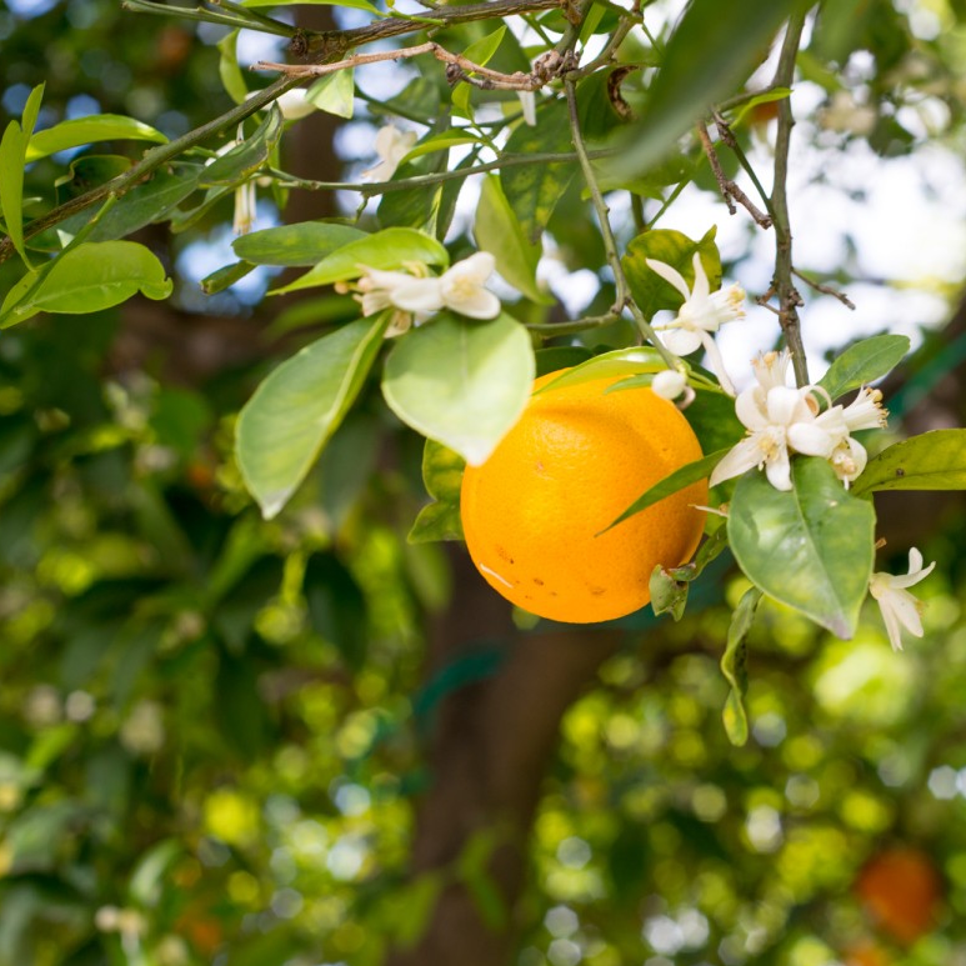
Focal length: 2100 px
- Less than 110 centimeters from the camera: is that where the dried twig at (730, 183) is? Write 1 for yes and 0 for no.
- 1
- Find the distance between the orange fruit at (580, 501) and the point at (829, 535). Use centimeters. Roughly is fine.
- around 9 centimeters
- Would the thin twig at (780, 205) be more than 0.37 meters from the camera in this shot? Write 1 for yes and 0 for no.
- 1
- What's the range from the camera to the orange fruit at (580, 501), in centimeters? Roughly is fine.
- around 60 centimeters
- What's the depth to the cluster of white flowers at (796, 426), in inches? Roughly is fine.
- around 22 inches
